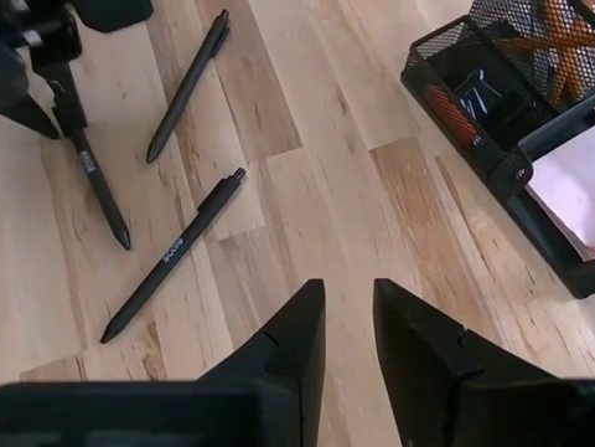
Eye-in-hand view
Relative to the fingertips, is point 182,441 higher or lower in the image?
Point 182,441 is lower in the image.
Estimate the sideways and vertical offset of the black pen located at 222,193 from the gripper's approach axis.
You'd move 76 mm to the left and 22 mm down.
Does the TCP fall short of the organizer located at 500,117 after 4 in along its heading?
yes
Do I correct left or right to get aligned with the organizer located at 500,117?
For the organizer located at 500,117, it's right.
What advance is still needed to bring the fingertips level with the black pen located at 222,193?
Still 172 mm.
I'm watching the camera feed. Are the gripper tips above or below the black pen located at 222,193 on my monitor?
In the photo, the gripper tips are below the black pen located at 222,193.
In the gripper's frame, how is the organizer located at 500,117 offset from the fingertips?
The fingertips will meet the organizer located at 500,117 after a gripper-frame move of 118 mm to the right, 27 mm up and 196 mm forward.
